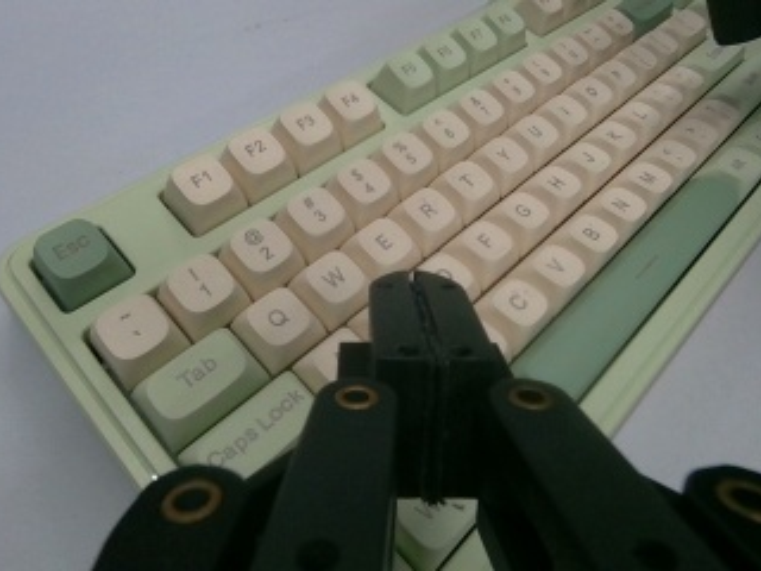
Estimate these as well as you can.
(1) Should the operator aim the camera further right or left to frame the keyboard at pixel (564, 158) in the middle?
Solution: Right.
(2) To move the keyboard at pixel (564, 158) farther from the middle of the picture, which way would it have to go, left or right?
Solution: Right.
